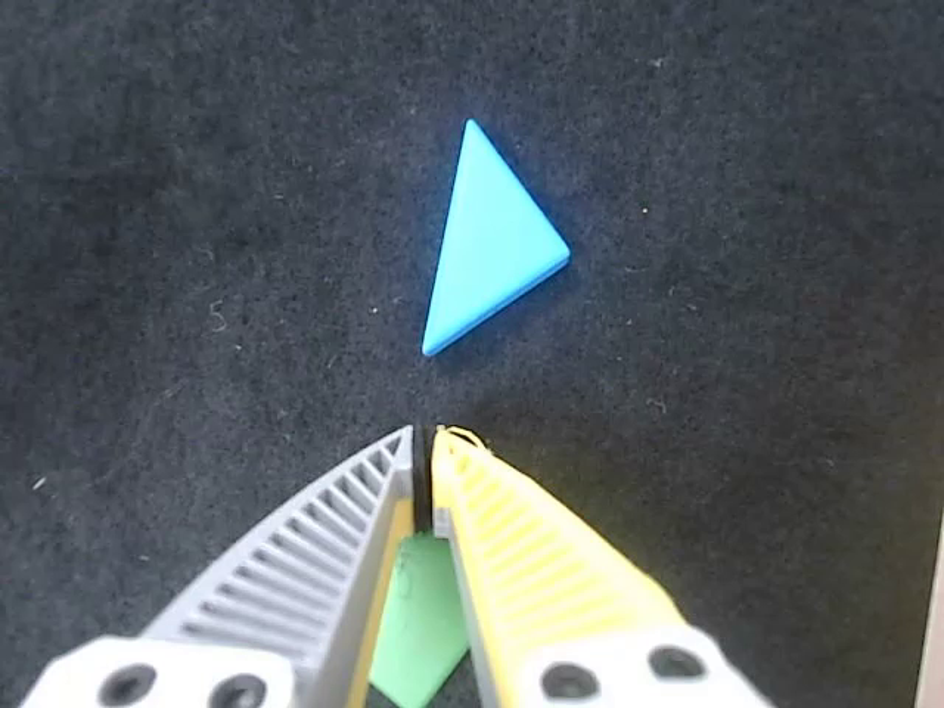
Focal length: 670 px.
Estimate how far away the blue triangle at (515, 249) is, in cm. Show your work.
True span ≈ 2.4 cm
Edge pixels: (443, 236), (568, 260)
Apparent span = sqrt((568 - 443)^2 + (260 - 236)^2) = 127 px
Distance from the camera = focal length * true span / apparent span = 670 * 2.4 / 127 = 12.7 cm
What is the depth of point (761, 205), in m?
0.131
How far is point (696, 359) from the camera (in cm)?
13.0
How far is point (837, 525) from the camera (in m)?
0.126
